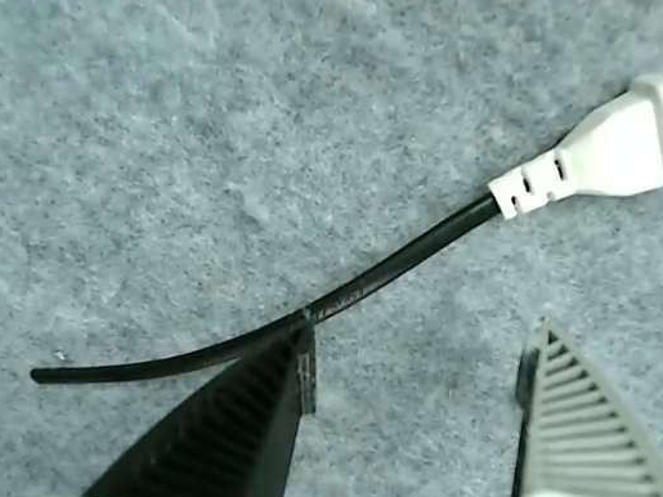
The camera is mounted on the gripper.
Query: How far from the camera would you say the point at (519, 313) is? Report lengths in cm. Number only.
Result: 14.5
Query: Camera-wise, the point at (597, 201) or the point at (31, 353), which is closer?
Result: point at (597, 201)
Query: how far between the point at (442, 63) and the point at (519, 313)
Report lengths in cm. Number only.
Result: 6.4
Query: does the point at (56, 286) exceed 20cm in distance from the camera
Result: no
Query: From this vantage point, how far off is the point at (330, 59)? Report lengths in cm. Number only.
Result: 12.2
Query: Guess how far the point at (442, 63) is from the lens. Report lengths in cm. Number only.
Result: 12.1
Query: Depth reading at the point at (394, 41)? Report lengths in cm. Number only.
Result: 12.0
